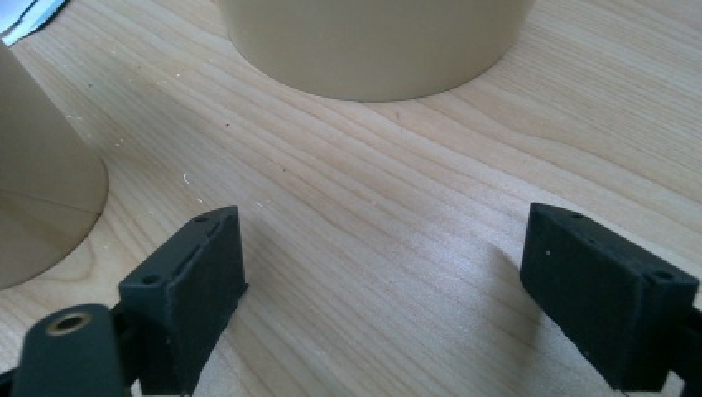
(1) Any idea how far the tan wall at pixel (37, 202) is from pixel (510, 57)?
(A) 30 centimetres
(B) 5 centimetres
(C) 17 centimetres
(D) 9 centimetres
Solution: C
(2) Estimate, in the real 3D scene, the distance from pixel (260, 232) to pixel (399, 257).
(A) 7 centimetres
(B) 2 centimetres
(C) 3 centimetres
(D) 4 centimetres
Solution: D
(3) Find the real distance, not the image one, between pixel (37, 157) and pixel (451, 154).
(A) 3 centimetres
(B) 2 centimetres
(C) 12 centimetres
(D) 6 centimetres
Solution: C
